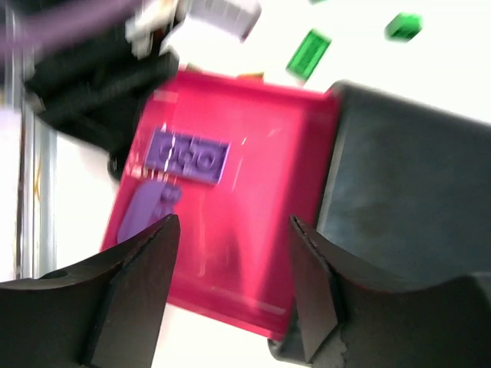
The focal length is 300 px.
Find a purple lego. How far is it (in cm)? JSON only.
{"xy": [188, 156], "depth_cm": 23.0}
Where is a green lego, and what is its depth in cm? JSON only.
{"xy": [305, 59], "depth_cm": 37.4}
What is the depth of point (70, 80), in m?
0.182
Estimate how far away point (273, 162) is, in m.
0.229
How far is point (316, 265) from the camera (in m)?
0.093
